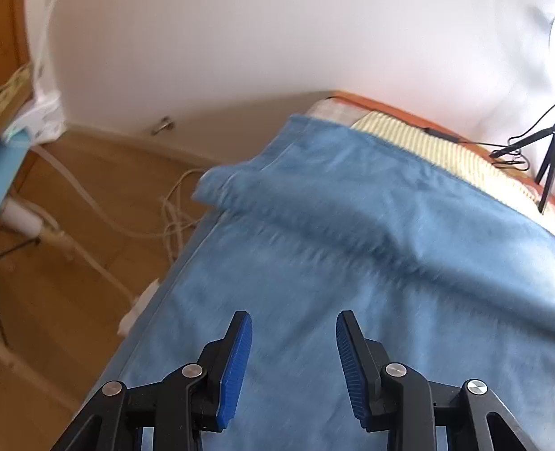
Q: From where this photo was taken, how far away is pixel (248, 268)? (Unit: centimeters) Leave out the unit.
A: 19.9
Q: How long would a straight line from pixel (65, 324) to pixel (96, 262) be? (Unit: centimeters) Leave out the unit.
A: 16.8
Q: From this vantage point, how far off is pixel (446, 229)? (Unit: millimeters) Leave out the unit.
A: 218
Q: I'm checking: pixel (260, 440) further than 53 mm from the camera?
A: yes
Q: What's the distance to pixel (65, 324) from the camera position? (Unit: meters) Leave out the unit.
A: 0.451
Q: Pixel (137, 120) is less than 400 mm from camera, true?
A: no
